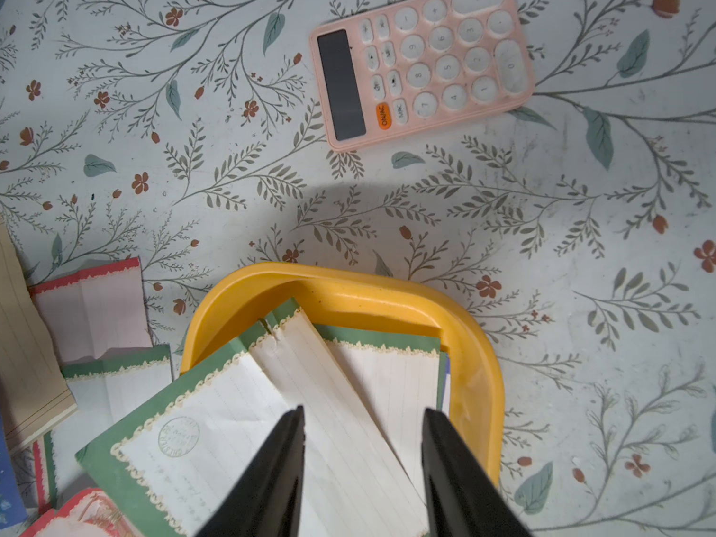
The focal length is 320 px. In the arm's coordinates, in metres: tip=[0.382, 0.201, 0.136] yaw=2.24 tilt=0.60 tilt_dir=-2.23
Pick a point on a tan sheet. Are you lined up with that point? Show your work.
Tan sheet: at (0, 323)
Where the gripper would land if lowered straight down: (398, 353)
Error right in the picture ≈ -0.319 m
Error up in the picture ≈ 0.011 m
Picture right, in the arm's axes = (cos(yaw), sin(yaw)) = (cos(2.24), sin(2.24)) = (-0.620, 0.784)
Picture up, in the arm's axes = (-sin(yaw), cos(yaw)) = (-0.784, -0.620)
Move = error right × picture right + error up × picture up = -0.319 × (-0.620, 0.784) + 0.011 × (-0.784, -0.620) = (0.189, -0.257) m
Target = tip + move = (0.382, 0.201) + (0.189, -0.257) = (0.571, -0.056) m
Length of the move = √(0.189² + (-0.257)²) = 0.319 m
Lined up (within 0.02 m)? 0.319 ≥ 0.02, so no
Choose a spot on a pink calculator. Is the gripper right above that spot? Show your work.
Pink calculator: at (418, 61)
Where the gripper would land if lowered straight down: (398, 353)
Error right in the picture ≈ 0.016 m
Error up in the picture ≈ 0.181 m
Picture right, in the arm's axes = (cos(yaw), sin(yaw)) = (cos(2.24), sin(2.24)) = (-0.620, 0.784)
Picture up, in the arm's axes = (-sin(yaw), cos(yaw)) = (-0.784, -0.620)
Move = error right × picture right + error up × picture up = 0.016 × (-0.620, 0.784) + 0.181 × (-0.784, -0.620) = (-0.152, -0.100) m
Target = tip + move = (0.382, 0.201) + (-0.152, -0.100) = (0.230, 0.101) m
Length of the move = √((-0.152)² + (-0.100)²) = 0.182 m
Lined up (within 0.02 m)? 0.182 ≥ 0.02, so no
